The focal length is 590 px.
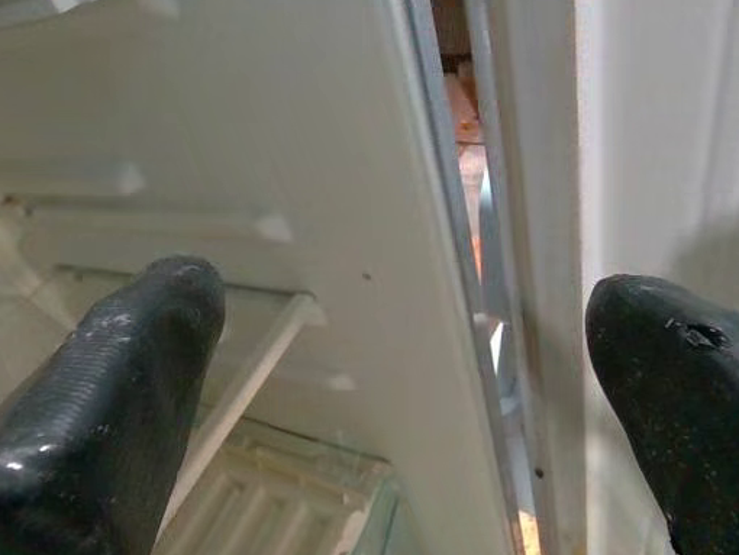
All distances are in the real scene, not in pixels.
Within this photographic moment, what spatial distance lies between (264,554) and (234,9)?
0.346m

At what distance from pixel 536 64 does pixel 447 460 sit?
0.308 meters

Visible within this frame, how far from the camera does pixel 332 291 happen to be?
336 millimetres

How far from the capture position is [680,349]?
0.074 meters

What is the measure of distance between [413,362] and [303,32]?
20.5cm

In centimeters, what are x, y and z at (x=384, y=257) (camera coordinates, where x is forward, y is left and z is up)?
(30.3, -0.8, 1.1)

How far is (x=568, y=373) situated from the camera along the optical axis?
30.6 cm

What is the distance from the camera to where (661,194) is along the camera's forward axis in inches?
8.95

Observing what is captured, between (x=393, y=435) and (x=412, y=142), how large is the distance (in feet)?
0.823

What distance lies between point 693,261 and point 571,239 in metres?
0.055

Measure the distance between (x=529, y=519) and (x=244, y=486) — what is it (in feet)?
0.719

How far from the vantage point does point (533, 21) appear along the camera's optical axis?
19.1 centimetres

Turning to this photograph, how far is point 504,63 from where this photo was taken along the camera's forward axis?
0.212 m

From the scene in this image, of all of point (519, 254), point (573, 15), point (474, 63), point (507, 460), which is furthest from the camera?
point (507, 460)

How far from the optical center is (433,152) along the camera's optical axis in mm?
251

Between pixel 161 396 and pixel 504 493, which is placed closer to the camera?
pixel 161 396

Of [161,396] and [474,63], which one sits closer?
[161,396]

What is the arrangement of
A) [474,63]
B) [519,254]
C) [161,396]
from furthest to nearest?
[519,254]
[474,63]
[161,396]

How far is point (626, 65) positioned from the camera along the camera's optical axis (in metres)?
0.193

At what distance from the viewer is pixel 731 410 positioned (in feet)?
0.213

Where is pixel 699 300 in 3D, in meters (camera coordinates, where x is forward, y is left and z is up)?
(0.080, -0.045, -0.003)

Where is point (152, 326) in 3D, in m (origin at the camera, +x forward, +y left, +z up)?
(0.072, 0.027, -0.006)

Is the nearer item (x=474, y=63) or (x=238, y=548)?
(x=474, y=63)
